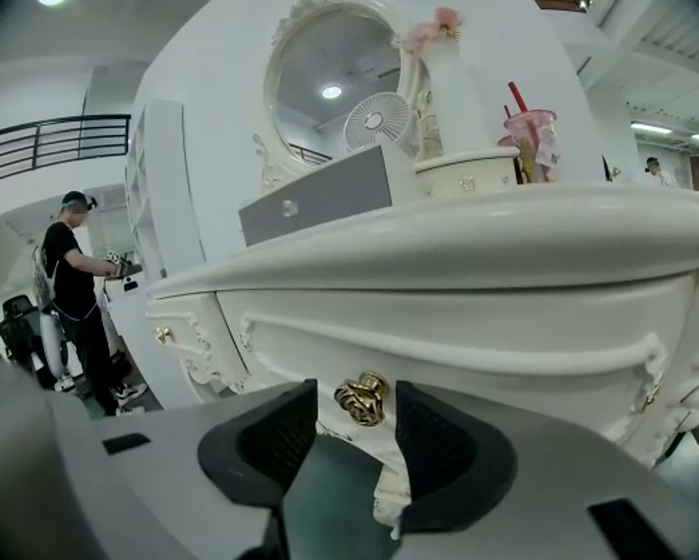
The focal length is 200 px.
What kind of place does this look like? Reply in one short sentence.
It looks like a bright indoor space with white walls and a railed upper level.
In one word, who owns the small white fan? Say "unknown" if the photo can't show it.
Unknown
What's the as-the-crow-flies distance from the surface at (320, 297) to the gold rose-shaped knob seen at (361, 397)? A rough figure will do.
3 inches
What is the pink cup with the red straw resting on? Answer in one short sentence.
The pink cup is on top of the white dressing table.
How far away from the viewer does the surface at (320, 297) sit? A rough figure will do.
5 inches
